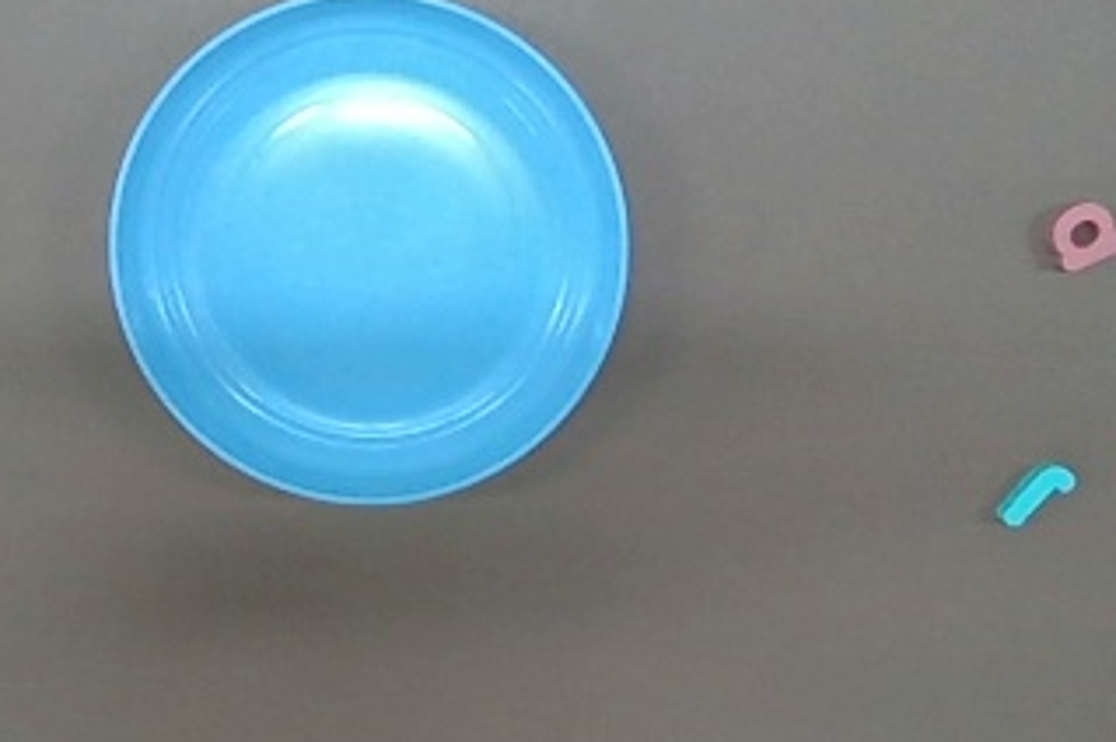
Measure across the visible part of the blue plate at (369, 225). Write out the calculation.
Physical span ≈ 19.8 cm
Edges: (113, 246), (627, 246)
Apparent span = 627 − 113 = 514 px
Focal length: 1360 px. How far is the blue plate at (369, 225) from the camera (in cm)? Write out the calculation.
Depth = focal length × physical span ÷ apparent span = 1360 × 19.8 ÷ 514 = 52.4 cm
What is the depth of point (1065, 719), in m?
0.586
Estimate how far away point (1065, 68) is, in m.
0.529
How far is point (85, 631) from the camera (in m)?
0.578
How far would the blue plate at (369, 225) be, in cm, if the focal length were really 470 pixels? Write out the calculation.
Depth = focal length × physical span ÷ apparent span = 470 × 19.8 ÷ 514 = 18.1 cm
